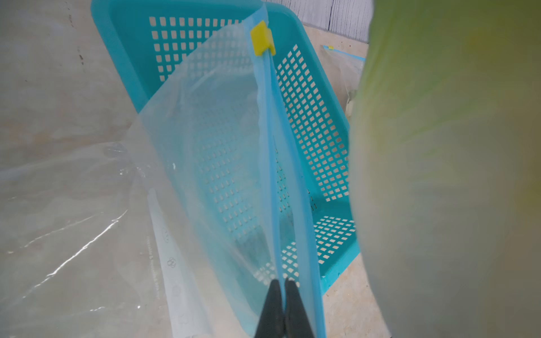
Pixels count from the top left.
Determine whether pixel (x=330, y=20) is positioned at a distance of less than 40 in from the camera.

yes

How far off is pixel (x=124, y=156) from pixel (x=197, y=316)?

8.1 in

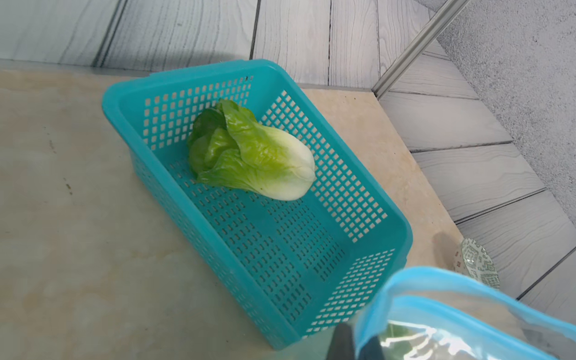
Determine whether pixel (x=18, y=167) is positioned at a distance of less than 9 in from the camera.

no

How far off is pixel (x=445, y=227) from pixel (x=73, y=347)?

25.7 in

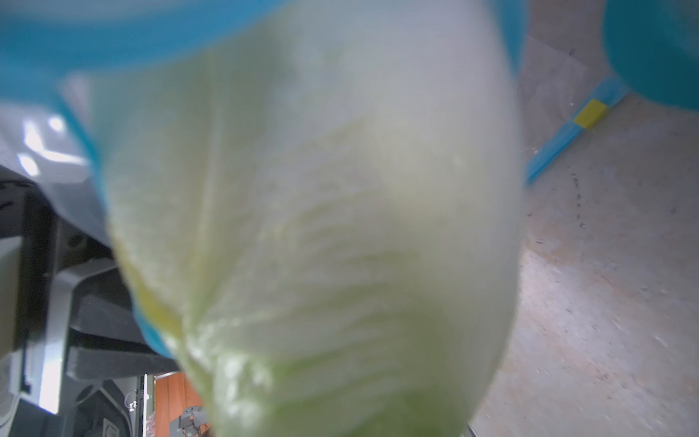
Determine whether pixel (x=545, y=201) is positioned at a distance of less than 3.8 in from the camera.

no

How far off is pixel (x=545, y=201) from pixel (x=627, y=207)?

1.6 in

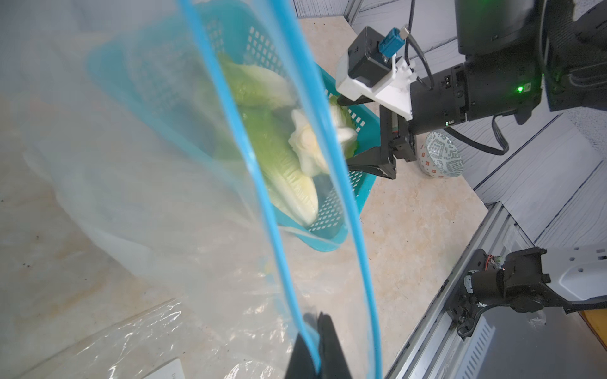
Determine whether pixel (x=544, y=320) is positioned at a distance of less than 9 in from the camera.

no

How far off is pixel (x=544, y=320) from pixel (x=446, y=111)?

25.0 in

